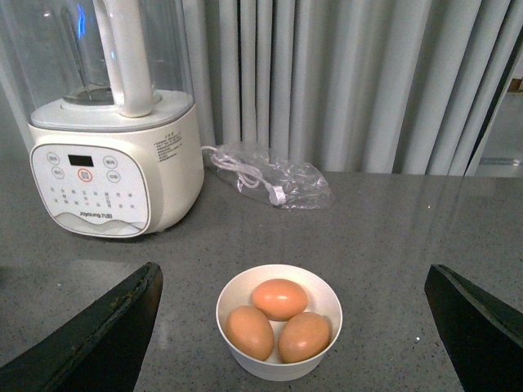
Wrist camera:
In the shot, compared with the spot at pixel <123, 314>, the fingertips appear higher.
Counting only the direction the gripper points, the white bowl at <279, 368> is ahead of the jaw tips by 8.4cm.
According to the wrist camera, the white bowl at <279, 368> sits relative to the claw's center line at 18.2cm down.
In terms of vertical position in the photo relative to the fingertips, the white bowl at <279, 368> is further down.
